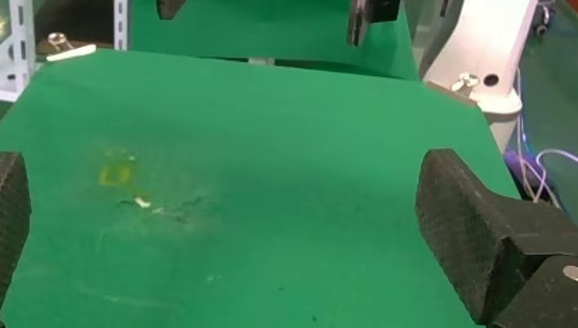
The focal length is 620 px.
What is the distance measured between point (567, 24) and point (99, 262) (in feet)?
11.390

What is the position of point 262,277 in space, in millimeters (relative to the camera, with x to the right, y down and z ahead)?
(-26, 99, 548)

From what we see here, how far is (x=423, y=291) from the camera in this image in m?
0.570

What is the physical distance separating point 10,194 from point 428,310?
1.546ft

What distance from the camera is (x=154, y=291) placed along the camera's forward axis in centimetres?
51.1

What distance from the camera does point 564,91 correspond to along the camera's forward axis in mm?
2893

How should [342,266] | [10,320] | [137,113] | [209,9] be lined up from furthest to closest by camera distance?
1. [209,9]
2. [137,113]
3. [342,266]
4. [10,320]

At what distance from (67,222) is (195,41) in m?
0.867

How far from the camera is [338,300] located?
0.544 meters

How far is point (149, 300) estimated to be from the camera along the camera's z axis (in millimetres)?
503

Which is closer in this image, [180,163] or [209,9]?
[180,163]

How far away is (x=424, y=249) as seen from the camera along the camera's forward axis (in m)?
0.614

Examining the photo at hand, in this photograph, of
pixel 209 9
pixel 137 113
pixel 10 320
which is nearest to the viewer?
pixel 10 320

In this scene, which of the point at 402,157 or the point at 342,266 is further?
the point at 402,157

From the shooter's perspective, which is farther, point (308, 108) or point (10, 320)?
point (308, 108)

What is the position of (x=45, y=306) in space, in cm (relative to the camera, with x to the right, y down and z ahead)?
(-19.6, 11.5, 47.6)

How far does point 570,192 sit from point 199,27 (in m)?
1.542

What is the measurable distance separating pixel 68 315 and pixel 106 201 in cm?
13.9

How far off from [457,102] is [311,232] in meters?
0.342

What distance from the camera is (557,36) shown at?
3364 millimetres

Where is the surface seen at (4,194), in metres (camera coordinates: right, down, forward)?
(-0.063, 0.007, 0.129)

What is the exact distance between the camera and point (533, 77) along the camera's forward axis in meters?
2.968

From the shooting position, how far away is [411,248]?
612 millimetres
